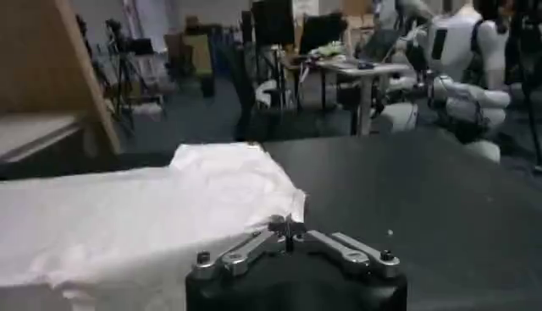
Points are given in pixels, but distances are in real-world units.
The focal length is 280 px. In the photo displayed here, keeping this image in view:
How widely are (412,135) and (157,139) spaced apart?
315.9cm

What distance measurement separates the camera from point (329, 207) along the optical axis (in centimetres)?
40.3

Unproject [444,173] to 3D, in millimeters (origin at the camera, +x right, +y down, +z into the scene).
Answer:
(289, 24, 462)

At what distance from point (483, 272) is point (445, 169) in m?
0.236

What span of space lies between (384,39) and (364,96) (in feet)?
1.312

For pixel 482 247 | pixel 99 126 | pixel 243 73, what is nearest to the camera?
pixel 482 247

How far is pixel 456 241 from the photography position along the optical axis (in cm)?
32.0

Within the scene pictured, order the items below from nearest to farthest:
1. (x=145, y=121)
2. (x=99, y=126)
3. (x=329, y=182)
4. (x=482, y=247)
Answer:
1. (x=482, y=247)
2. (x=329, y=182)
3. (x=99, y=126)
4. (x=145, y=121)

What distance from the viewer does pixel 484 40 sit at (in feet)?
4.713

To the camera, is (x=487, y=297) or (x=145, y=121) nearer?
(x=487, y=297)

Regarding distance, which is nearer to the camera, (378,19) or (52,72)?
(52,72)

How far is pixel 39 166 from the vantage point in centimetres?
63.4

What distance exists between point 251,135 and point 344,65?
0.735 m

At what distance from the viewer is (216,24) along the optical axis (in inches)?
218.19

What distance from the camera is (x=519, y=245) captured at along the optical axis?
0.305 metres

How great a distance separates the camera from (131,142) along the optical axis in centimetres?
324.3

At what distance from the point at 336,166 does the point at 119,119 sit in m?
3.998

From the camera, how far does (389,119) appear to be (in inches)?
105.87

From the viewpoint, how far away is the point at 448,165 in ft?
1.604

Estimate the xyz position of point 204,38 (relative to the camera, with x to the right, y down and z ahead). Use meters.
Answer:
(-1.389, -2.457, 5.574)

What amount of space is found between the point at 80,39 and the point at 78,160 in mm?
583

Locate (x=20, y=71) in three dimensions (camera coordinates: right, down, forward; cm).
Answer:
(-119.0, -41.6, 128.9)

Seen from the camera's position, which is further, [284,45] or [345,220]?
[284,45]
